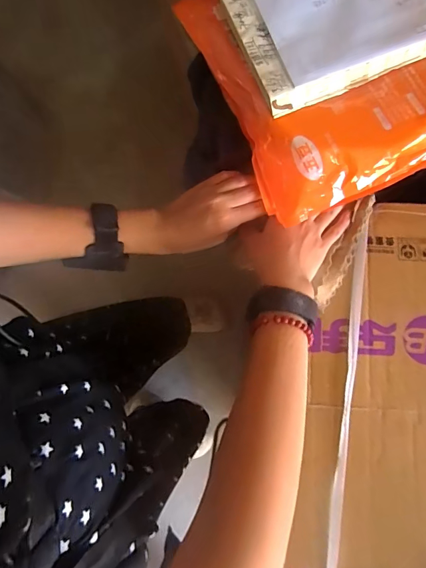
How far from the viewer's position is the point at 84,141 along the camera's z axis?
5.368 feet

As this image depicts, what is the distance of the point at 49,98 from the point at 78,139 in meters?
0.192

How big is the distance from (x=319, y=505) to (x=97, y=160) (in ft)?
4.984

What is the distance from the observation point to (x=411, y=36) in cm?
30.4

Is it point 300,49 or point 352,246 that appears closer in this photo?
point 300,49

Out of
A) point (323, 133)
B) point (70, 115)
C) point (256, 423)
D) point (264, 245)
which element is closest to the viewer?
point (256, 423)

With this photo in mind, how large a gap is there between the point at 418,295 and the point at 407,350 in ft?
0.198

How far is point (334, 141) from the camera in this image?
33.7 cm

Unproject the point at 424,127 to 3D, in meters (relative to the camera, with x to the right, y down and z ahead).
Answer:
(0.186, -0.137, 0.325)

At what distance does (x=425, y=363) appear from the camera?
0.441m

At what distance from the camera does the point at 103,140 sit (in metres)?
1.658

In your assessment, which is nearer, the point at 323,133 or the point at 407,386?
the point at 323,133

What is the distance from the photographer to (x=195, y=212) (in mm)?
424

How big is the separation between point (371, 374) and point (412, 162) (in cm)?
22.9

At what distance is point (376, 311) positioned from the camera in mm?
450

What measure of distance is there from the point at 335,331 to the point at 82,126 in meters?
1.495

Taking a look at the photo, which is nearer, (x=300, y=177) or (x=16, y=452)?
(x=16, y=452)

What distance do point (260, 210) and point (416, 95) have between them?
18.6 cm

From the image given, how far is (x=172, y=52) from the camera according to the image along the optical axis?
1461 millimetres

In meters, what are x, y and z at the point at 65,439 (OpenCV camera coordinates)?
(-0.130, 0.133, 0.413)

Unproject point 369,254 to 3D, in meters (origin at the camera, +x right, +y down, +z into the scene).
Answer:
(0.179, -0.035, 0.451)

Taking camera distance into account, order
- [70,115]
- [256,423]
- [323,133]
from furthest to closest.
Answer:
[70,115]
[323,133]
[256,423]

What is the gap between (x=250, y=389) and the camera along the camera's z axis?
0.320m
